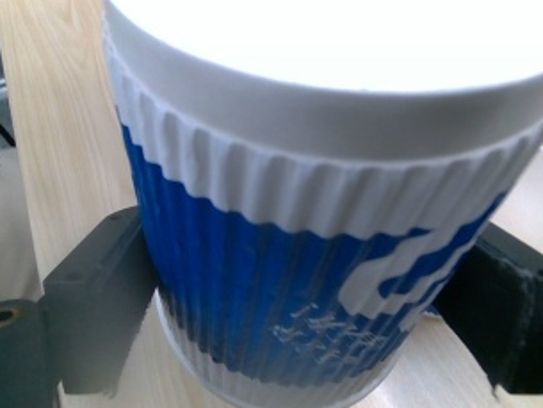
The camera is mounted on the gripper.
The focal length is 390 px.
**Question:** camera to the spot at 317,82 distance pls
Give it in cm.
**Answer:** About 3.8 cm.

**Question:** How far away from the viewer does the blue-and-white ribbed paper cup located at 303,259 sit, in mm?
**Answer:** About 54 mm.

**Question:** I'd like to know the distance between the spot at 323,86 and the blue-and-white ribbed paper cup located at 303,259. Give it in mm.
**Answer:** About 25 mm.

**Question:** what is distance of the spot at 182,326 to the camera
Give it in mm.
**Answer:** About 78 mm.

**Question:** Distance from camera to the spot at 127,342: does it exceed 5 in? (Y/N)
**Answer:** N.

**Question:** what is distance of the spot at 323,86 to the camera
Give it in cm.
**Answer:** About 3.8 cm.

